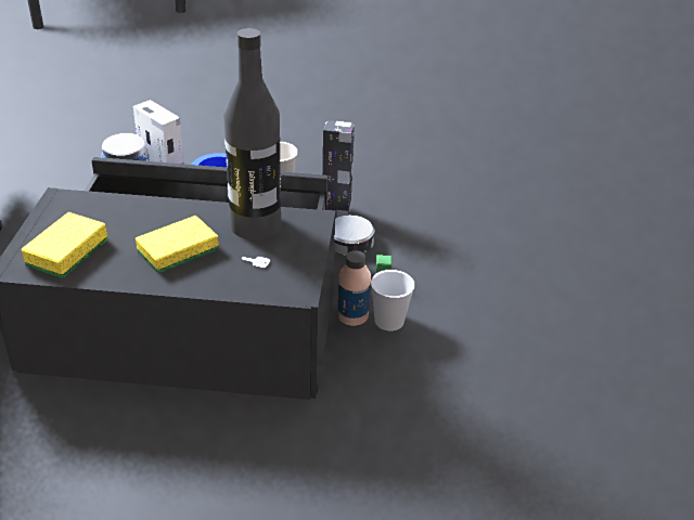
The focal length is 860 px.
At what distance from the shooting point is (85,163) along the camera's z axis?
68.01 inches

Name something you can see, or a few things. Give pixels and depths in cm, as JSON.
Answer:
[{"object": "bottle", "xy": [354, 289], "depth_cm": 132.3}, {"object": "sponge", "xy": [64, 245], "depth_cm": 117.4}, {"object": "cup", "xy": [390, 307], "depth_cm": 132.1}]

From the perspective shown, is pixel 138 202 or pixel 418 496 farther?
pixel 138 202

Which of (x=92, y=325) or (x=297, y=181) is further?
(x=297, y=181)

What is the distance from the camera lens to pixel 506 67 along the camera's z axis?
7.068ft

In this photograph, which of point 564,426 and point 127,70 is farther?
point 127,70

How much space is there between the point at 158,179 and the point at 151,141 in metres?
0.14

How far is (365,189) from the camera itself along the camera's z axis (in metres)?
1.69

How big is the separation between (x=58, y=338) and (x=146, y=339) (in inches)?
5.12

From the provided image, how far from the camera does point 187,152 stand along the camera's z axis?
5.823 feet

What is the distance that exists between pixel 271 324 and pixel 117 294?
0.21m

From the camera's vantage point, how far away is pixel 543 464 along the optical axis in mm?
1160

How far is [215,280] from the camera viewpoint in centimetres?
117.2

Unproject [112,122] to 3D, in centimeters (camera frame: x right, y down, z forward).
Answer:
(-51.1, -29.8, 186.1)

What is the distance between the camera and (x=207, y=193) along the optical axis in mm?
1453

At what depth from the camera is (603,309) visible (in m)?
1.42

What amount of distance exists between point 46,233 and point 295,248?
349 millimetres

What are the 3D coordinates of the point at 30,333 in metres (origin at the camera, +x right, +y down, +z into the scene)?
(-0.446, 0.103, 1.208)
